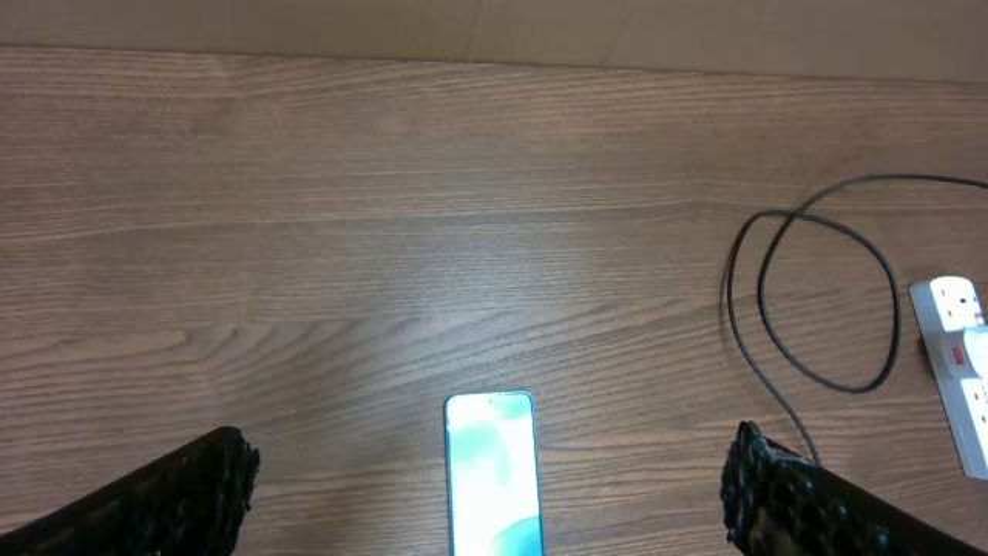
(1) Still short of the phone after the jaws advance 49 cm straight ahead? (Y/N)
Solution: N
